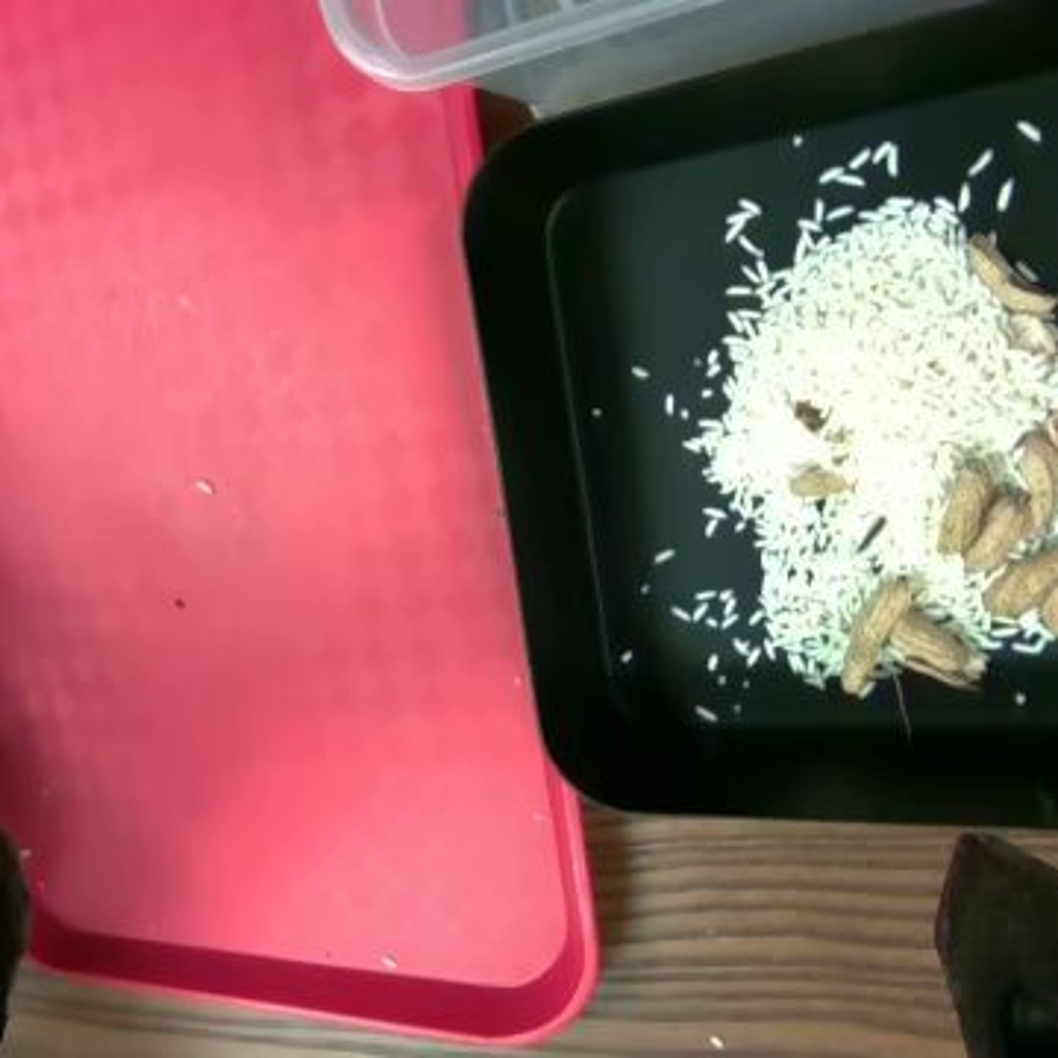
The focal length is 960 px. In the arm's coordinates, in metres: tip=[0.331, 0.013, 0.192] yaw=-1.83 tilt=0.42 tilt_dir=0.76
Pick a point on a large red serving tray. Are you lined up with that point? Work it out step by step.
Large red serving tray: at (127, 204)
Spot straight below the gripper: (732, 513)
Error right in the image ≈ -0.215 m
Error up in the image ≈ 0.094 m
Image right, in the arm's axes = (cos(yaw), sin(yaw)) = (cos(-1.83), sin(-1.83)) = (-0.256, -0.967)
Image up, in the arm's axes = (-sin(yaw), cos(yaw)) = (0.967, -0.256)
Move = error right · image right + error up · image up = -0.215 · (-0.256, -0.967) + 0.094 · (0.967, -0.256) = (0.146, 0.184) m
Target = tip + move = (0.331, 0.013) + (0.146, 0.184) = (0.477, 0.197) m
Distance to move = √(0.146² + 0.184²) = 0.235 m
Lined up (within 0.02 m)? 0.235 ≥ 0.02, so no
